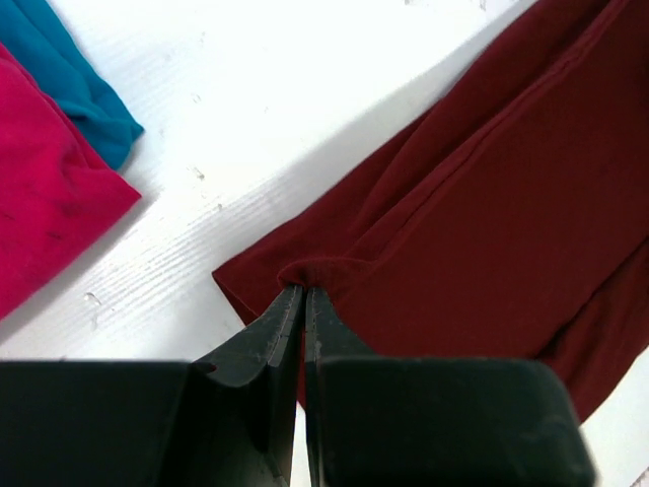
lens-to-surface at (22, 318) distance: 22.5 centimetres
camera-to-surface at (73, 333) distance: 23.2 centimetres
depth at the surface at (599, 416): 32.9 centimetres
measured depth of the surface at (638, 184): 32.3 centimetres
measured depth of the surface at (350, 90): 26.6 centimetres
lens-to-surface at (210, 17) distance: 24.2 centimetres
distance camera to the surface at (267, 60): 25.2 centimetres
